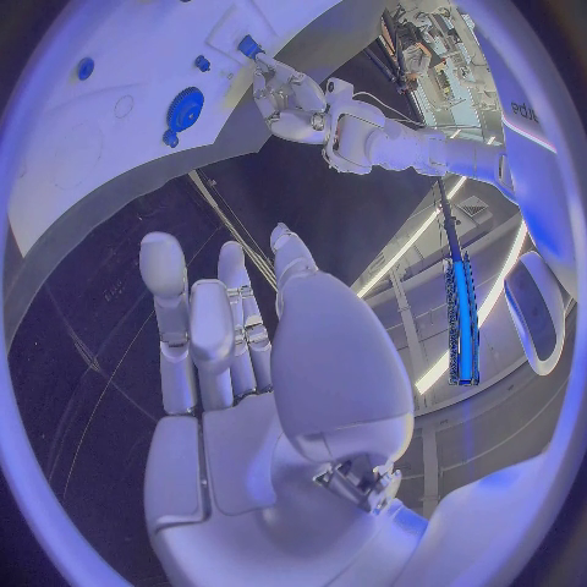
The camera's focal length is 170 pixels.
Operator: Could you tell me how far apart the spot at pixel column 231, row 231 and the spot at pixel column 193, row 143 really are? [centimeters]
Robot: Around 66.2 centimeters
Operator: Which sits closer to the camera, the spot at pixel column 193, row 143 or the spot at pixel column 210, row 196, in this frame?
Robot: The spot at pixel column 193, row 143
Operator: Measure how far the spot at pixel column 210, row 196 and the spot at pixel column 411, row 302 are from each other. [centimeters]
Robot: Around 295.0 centimeters
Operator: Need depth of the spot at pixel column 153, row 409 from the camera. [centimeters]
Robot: Around 49.5 centimeters
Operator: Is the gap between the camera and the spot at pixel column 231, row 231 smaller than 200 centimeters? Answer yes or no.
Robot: Yes
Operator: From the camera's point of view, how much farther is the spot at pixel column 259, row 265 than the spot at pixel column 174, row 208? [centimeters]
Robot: Around 24.8 centimeters
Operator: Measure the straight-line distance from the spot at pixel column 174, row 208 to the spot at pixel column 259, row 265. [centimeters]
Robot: Around 52.0 centimeters
